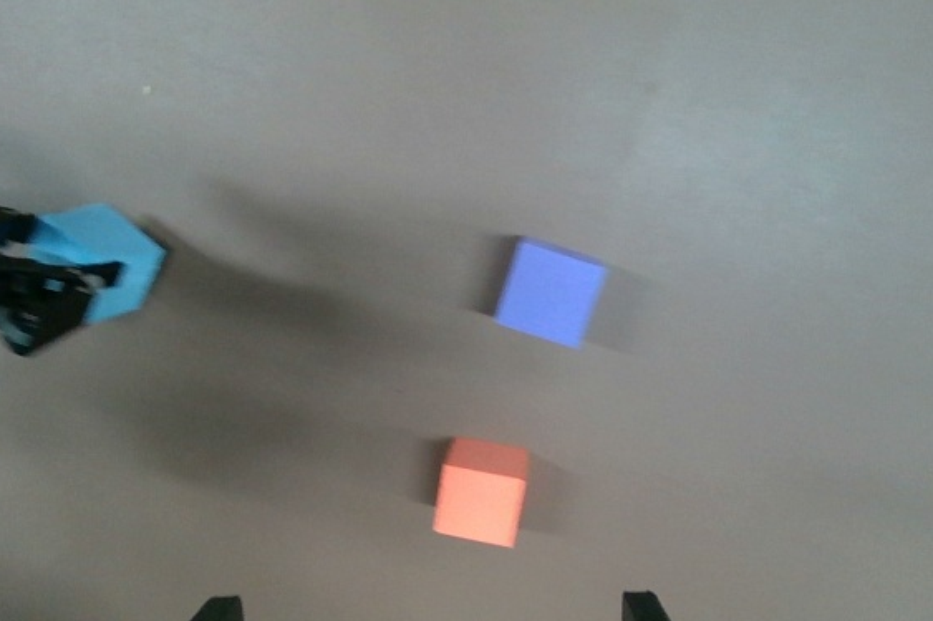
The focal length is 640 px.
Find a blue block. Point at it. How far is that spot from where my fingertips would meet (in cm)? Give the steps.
Where the fingertips would meet: pixel (434, 605), depth ≈ 16.4 cm
Blue block: pixel (555, 285), depth ≈ 43.7 cm
Ahead = object depth - fingertip depth = 43.7 - 16.4 = 27.3 cm
Right of the fingertips ≈ 6.5 cm
Down from the fingertips ≈ -11.8 cm
Straight-line distance = √(ahead² + right² + down²) = √(27.3² + 6.5² + (-11.8)²) = 30.4 cm
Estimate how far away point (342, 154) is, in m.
0.487
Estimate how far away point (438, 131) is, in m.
0.474
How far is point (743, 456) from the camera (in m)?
0.522
